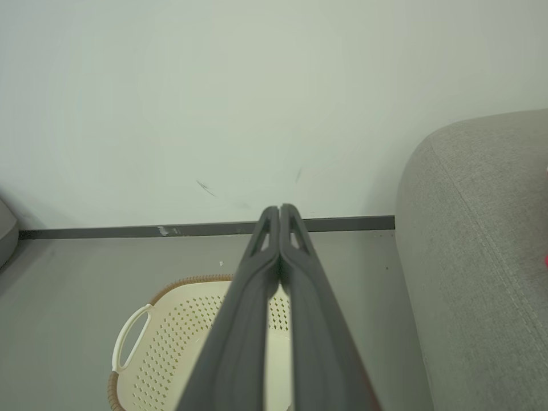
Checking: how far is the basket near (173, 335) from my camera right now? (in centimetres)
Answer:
53.3 centimetres, roughly.
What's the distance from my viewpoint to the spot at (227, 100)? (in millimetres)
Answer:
The camera is 568 millimetres from the spot at (227, 100).
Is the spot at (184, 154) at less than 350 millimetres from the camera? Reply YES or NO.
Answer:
NO
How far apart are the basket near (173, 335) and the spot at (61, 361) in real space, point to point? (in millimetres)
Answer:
That's roughly 304 millimetres.
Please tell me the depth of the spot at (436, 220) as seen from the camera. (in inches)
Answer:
13.0 inches or so.
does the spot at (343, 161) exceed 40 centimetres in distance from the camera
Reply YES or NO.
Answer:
YES
